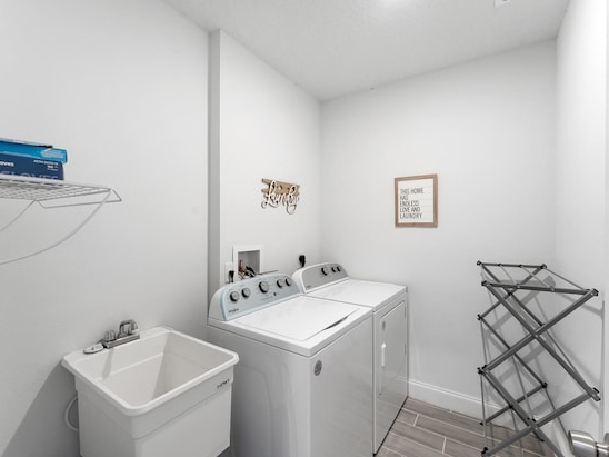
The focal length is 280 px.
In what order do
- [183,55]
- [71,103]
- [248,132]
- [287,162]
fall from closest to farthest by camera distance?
[71,103] → [183,55] → [248,132] → [287,162]

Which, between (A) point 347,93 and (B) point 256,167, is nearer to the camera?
(B) point 256,167

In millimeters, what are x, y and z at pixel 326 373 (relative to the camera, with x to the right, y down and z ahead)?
(95, 639, 1255)

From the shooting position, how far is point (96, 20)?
1255mm

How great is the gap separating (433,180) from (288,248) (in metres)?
1.25

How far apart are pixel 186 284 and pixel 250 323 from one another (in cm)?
48

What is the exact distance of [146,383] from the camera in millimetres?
1297

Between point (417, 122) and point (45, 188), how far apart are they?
2312 millimetres

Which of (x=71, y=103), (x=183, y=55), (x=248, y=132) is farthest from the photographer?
(x=248, y=132)

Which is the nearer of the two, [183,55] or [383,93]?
[183,55]

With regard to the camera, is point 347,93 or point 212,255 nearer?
point 212,255

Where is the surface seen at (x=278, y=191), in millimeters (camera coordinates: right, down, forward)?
(-207, -289, 2212)

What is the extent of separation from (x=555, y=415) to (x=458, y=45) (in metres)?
2.13

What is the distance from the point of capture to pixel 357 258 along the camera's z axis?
2.53 metres

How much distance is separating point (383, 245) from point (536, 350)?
3.88ft

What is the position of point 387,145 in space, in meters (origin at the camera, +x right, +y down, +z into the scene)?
(0.69, -0.70, 2.39)

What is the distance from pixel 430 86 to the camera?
7.26ft

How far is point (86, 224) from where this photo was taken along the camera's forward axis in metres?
1.21

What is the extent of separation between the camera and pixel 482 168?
2.04 m

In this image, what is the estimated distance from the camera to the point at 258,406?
131cm

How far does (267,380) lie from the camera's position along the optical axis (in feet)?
4.18

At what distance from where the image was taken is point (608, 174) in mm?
621

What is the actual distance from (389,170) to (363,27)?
1.05m
